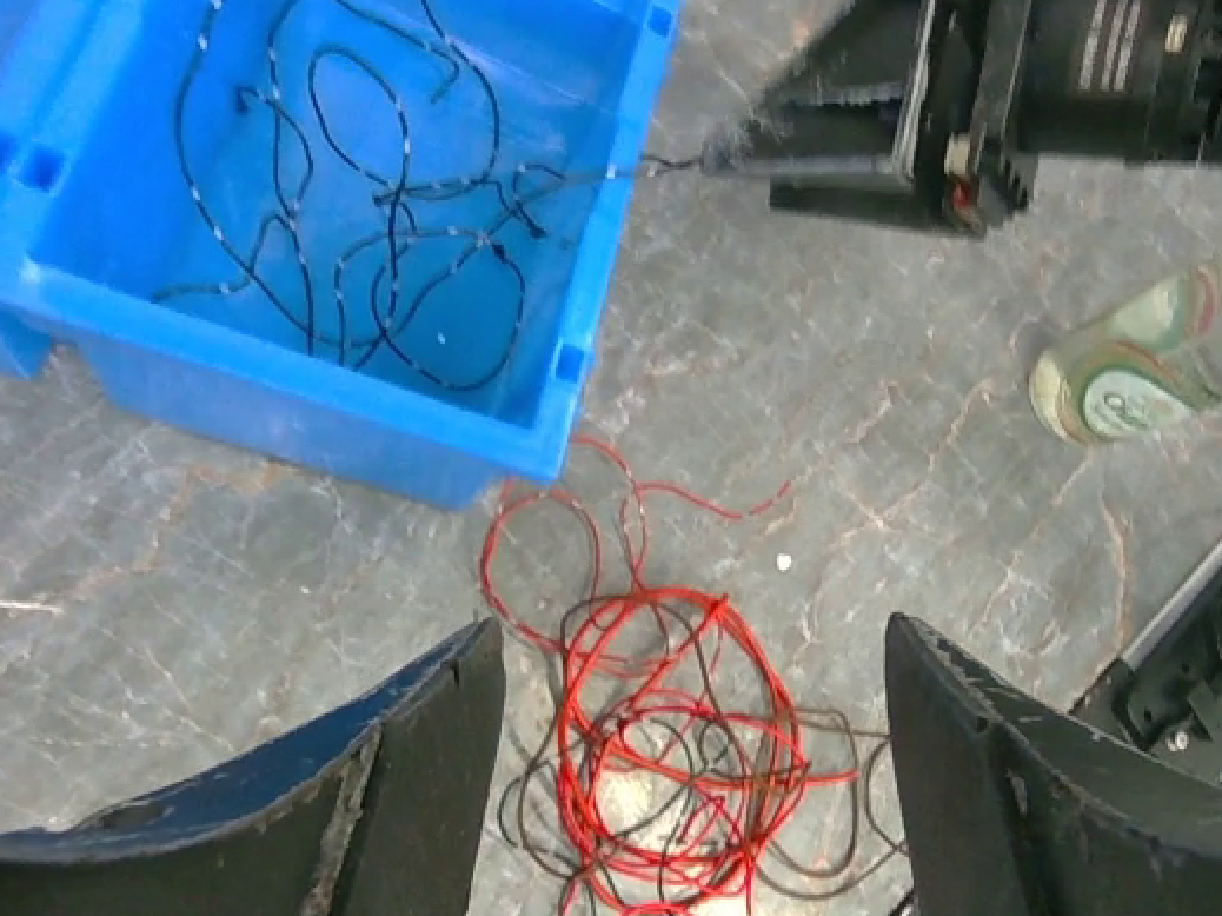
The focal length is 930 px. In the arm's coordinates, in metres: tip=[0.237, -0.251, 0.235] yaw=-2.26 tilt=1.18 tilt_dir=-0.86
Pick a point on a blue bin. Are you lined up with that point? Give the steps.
Blue bin: pixel (399, 135)
Where the gripper would land, going straight down: (474, 725)
Gap right in the image ~ -0.048 m
Gap up in the image ~ 0.239 m
Image right, in the arm's axes = (cos(yaw), sin(yaw)) = (cos(-2.26), sin(-2.26)) = (-0.636, -0.772)
Image up, in the arm's axes = (-sin(yaw), cos(yaw)) = (0.772, -0.636)
Move = gap right * image right + gap up * image up = -0.048 * (-0.636, -0.772) + 0.239 * (0.772, -0.636) = (0.215, -0.115) m
New position = tip + move = (0.237, -0.251) + (0.215, -0.115) = (0.452, -0.366) m
Distance to move = sqrt(0.215**2 + (-0.115)**2) = 0.244 m
Lined up (within 0.02 m)? 0.244 >= 0.02, so no
